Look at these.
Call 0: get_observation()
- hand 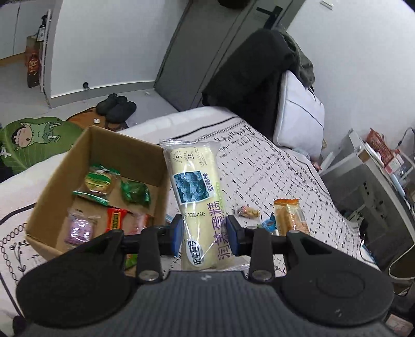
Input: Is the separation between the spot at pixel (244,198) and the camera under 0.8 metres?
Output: Yes
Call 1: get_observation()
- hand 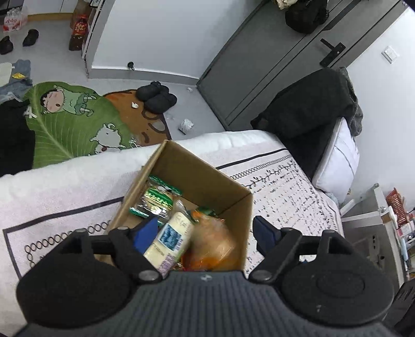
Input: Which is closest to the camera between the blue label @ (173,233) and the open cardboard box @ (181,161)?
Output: blue label
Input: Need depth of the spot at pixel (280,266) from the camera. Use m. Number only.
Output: 0.065
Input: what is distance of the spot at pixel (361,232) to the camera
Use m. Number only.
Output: 0.783
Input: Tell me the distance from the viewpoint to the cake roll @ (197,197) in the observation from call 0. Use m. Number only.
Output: 0.141
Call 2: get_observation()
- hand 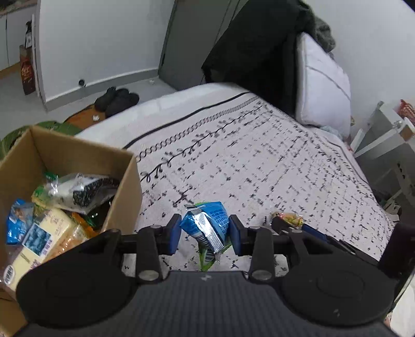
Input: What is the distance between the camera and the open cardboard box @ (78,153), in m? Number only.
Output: 0.168
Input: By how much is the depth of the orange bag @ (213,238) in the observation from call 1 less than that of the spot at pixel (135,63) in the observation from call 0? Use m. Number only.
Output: 0.960
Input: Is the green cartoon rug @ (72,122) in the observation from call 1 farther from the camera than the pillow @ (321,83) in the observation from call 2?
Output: Yes
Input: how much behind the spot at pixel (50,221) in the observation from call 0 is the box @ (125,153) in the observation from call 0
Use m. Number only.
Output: 0.109
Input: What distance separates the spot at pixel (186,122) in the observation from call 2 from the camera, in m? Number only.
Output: 0.349
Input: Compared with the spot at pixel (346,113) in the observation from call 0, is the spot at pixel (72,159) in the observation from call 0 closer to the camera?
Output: Yes
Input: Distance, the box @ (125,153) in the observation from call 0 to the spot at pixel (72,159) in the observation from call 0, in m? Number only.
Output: 0.089
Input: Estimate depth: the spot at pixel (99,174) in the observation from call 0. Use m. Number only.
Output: 0.286
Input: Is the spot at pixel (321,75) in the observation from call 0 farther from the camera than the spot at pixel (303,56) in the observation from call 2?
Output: Yes
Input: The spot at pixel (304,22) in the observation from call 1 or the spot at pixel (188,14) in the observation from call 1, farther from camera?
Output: spot at pixel (188,14) in the observation from call 1
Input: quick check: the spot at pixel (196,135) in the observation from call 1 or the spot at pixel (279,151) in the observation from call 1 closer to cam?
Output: spot at pixel (279,151) in the observation from call 1
